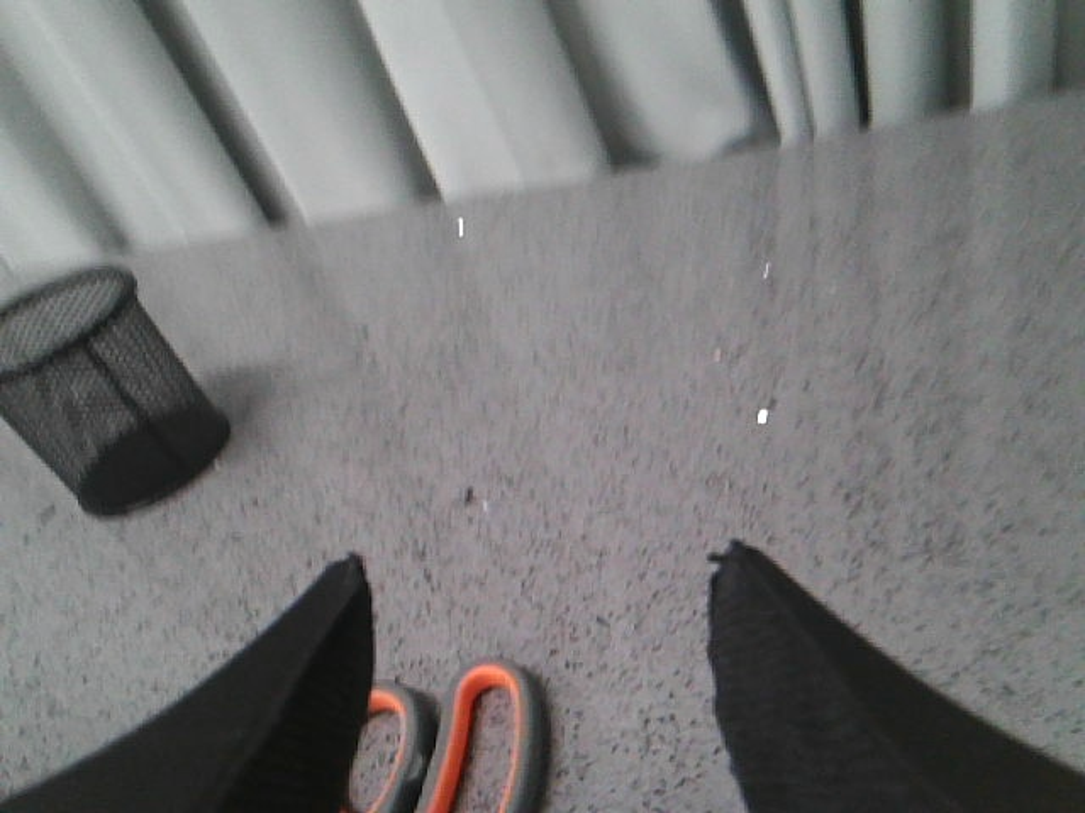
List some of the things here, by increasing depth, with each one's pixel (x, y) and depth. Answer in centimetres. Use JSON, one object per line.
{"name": "red and black scissors", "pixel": [429, 764], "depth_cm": 25.6}
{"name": "black mesh pen holder", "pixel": [89, 381], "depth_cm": 38.1}
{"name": "white curtain", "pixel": [126, 124], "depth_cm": 61.5}

